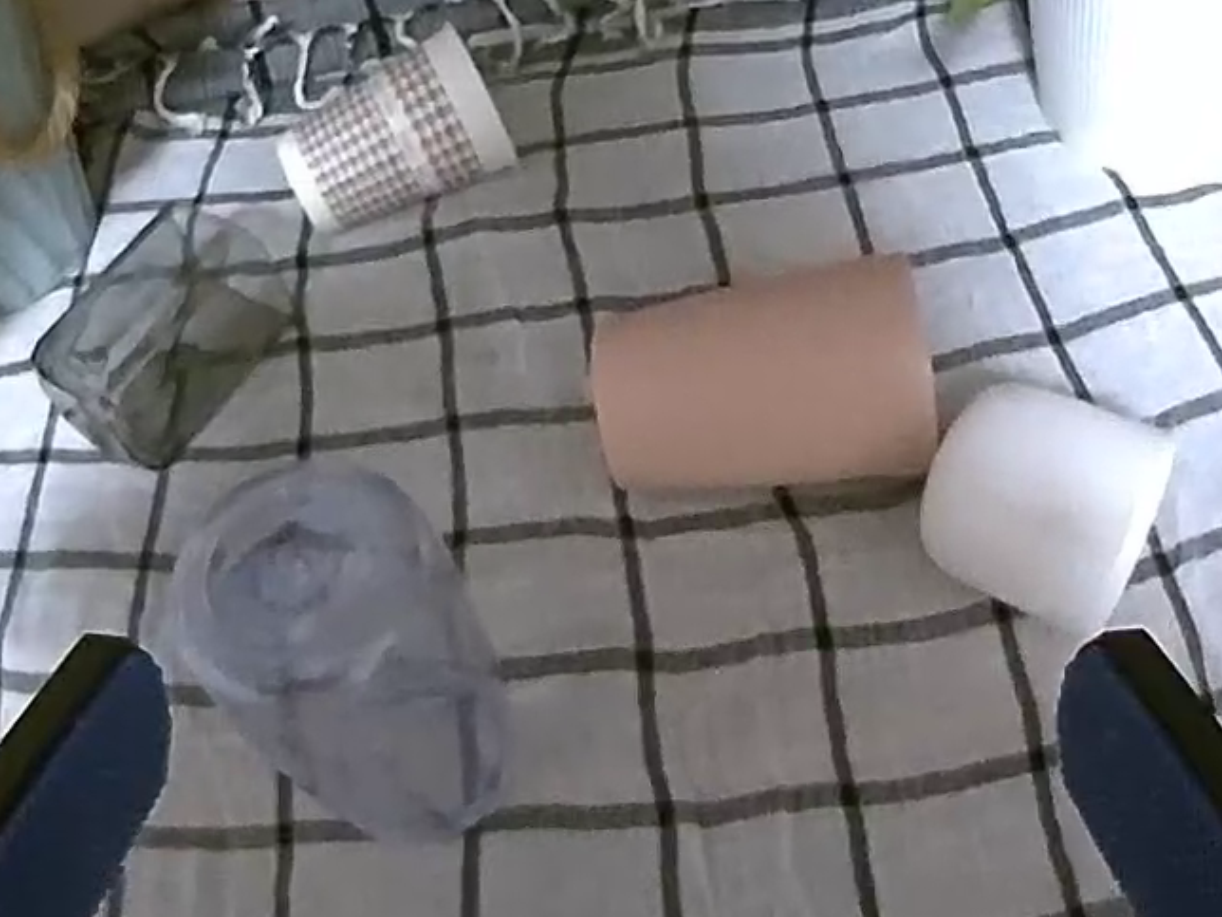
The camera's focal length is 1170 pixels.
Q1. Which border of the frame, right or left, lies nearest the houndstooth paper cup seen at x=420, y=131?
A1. left

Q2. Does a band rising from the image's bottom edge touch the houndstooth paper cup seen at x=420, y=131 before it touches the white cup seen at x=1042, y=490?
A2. no

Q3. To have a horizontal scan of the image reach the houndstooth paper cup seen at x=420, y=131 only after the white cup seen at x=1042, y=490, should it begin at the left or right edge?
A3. right

